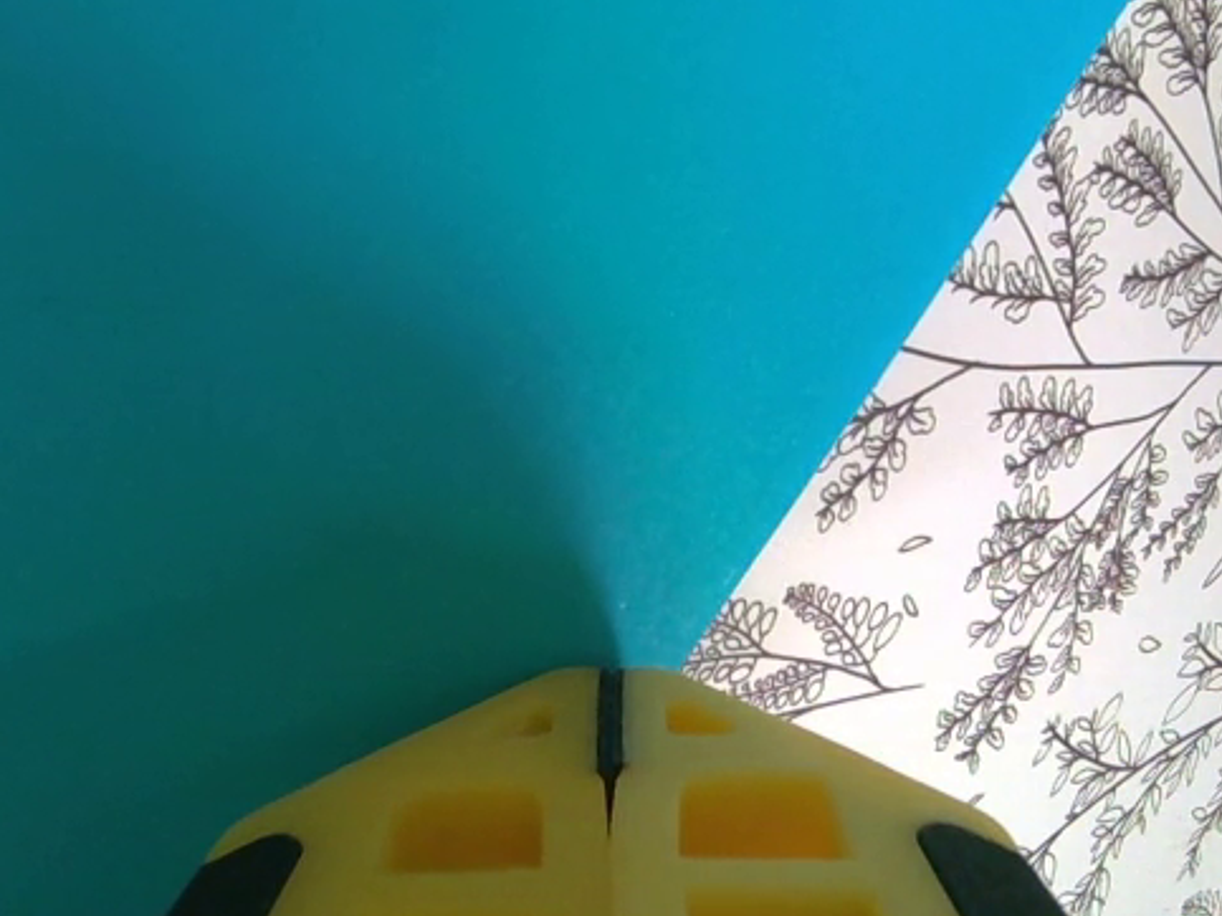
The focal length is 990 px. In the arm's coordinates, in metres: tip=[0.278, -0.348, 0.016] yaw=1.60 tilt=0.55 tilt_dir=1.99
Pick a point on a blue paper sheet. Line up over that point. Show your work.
Blue paper sheet: pixel (277, 206)
Where the gripper would land: (601, 713)
Gap right in the image ~ -0.026 m
Gap up in the image ~ 0.050 m
Image right, in the arm's axes = (cos(yaw), sin(yaw)) = (cos(1.60), sin(1.60)) = (-0.029, 1.000)
Image up, in the arm's axes = (-sin(yaw), cos(yaw)) = (-1.000, -0.029)
Move = gap right * image right + gap up * image up = -0.026 * (-0.029, 1.000) + 0.050 * (-1.000, -0.029) = (-0.049, -0.027) m
Goal = tip + move = (0.278, -0.348) + (-0.049, -0.027) = (0.229, -0.375) m
Length of the move = sqrt((-0.049)**2 + (-0.027)**2) = 0.056 m
Lined up to begin with (within 0.02 m)? 0.056 >= 0.02, so no
